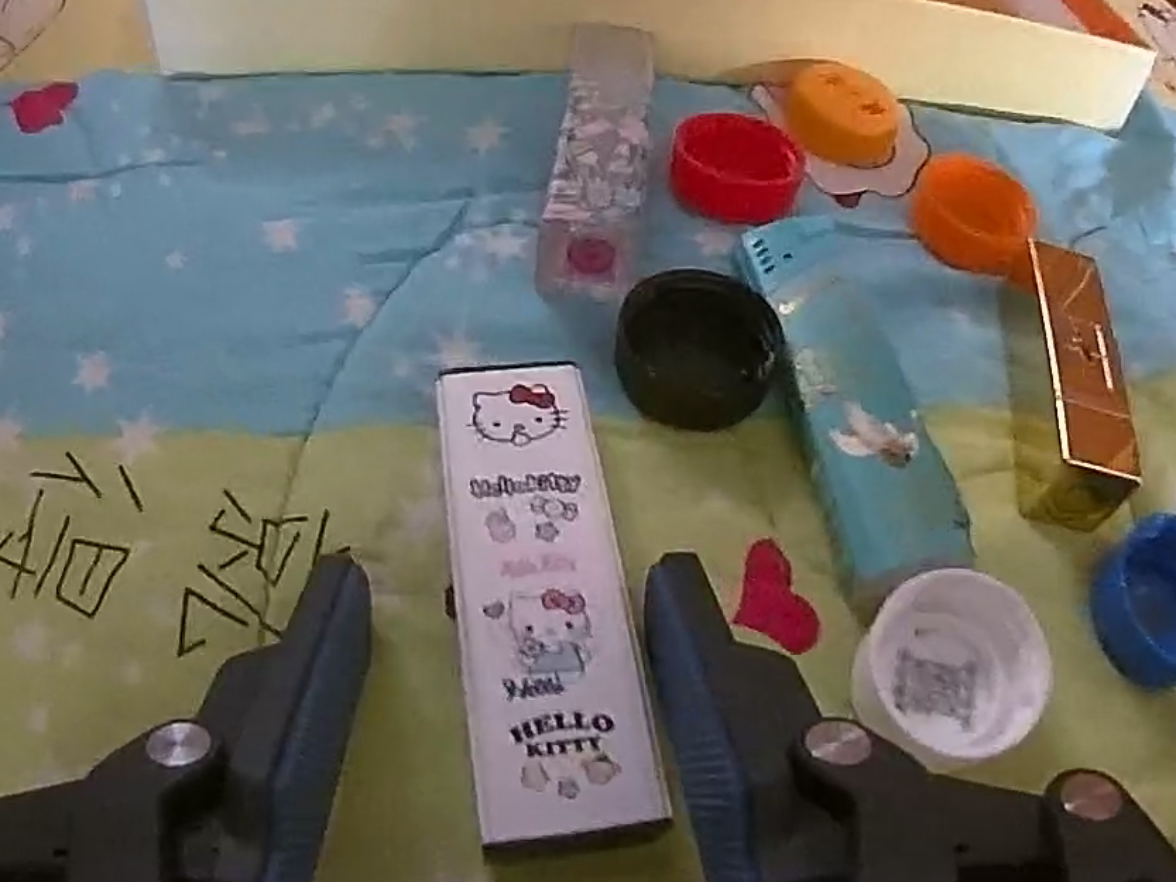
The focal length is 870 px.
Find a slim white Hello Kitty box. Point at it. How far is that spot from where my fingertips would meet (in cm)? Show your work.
Where the fingertips would meet: at (510, 580), depth ≈ 13.1 cm
Slim white Hello Kitty box: at (547, 638), depth ≈ 11.3 cm
Forward = object depth − fingertip depth = 11.3 − 13.1 = -1.8 cm
Right of the fingertips ≈ 0.5 cm
Down from the fingertips ≈ 0.4 cm
Total distance = √(forward² + right² + down²) = √((-1.8)² + 0.5² + 0.4²) = 1.9 cm
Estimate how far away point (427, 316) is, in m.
0.165
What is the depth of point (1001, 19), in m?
0.199
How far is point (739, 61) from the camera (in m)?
0.217
